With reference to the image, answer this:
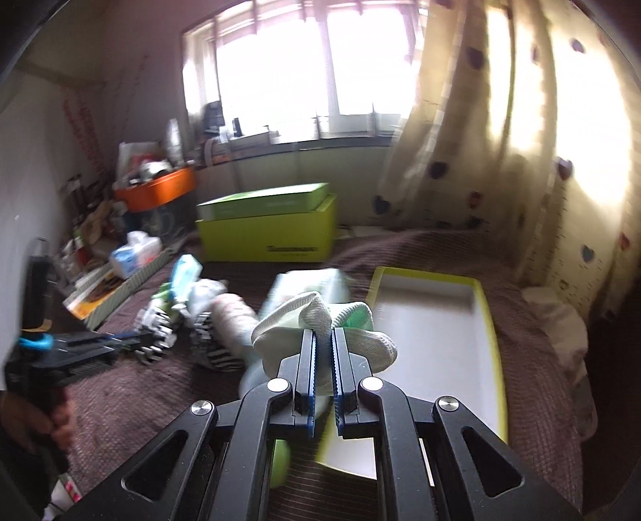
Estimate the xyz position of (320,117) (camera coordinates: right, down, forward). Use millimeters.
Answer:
(2, -389, 534)

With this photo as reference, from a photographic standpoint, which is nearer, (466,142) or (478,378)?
(478,378)

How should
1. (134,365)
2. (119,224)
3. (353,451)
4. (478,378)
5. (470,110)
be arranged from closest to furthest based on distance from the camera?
(353,451), (478,378), (134,365), (470,110), (119,224)

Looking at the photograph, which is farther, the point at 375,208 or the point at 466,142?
the point at 375,208

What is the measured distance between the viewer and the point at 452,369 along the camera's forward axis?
233mm

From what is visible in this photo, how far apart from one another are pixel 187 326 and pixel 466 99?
64.4 cm

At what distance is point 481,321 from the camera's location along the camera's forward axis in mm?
264

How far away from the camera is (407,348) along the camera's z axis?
10.54 inches

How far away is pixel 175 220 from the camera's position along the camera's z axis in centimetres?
67.7

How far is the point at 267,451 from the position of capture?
55 mm

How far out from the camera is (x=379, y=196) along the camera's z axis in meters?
0.559

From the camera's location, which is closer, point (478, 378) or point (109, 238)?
point (478, 378)

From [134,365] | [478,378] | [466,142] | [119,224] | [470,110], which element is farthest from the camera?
[119,224]

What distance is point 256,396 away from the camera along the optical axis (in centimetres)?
7.2

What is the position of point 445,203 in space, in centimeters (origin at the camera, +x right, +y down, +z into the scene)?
(28.8, -15.8, 49.9)

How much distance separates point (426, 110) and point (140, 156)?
0.827 m

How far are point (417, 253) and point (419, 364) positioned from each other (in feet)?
0.681

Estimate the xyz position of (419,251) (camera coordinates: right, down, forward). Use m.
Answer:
(0.171, -0.036, 0.397)

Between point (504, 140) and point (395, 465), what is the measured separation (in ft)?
1.935

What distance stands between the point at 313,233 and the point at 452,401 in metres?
0.382

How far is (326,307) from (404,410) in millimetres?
74

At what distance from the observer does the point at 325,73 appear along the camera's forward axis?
19.53 inches

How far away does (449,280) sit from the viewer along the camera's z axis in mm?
327
